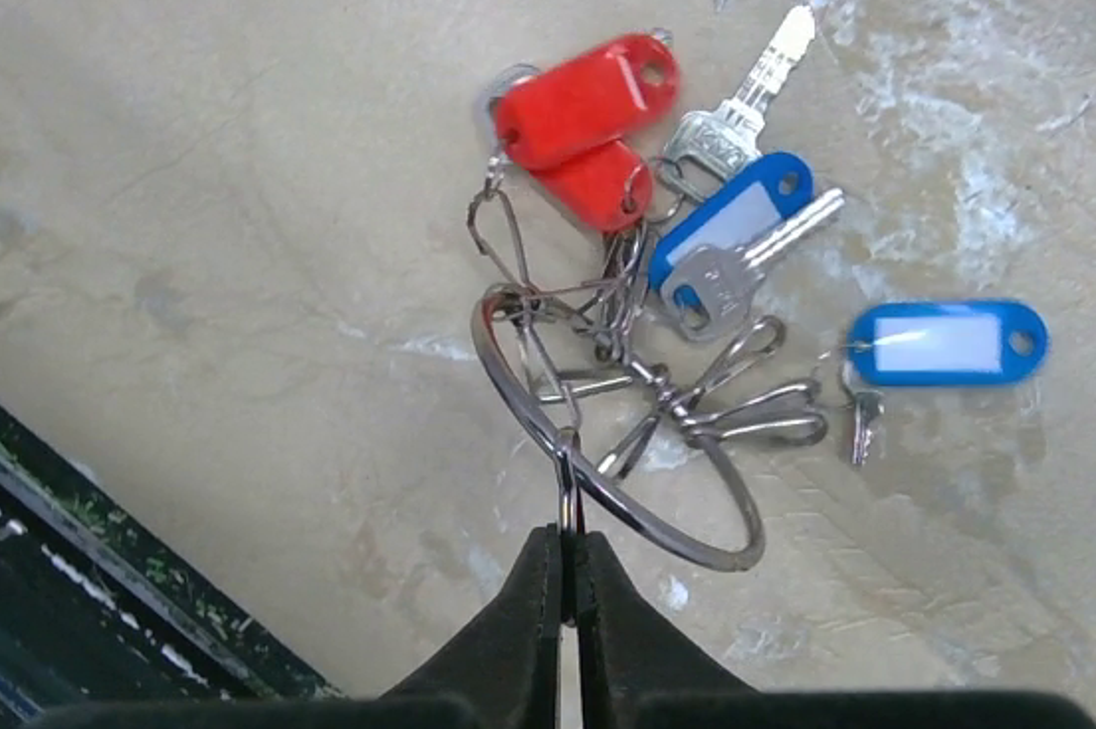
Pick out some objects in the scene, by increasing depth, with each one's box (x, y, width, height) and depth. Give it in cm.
red key tag: [493, 34, 187, 136]; 19.8 cm
blue key tag: [648, 153, 165, 138]; 20.2 cm
blue key tag: [848, 299, 200, 89]; 20.3 cm
silver key: [658, 6, 157, 198]; 20.3 cm
red key tag: [531, 141, 123, 93]; 20.6 cm
silver key: [660, 188, 184, 153]; 21.3 cm
silver key: [840, 363, 44, 105]; 21.3 cm

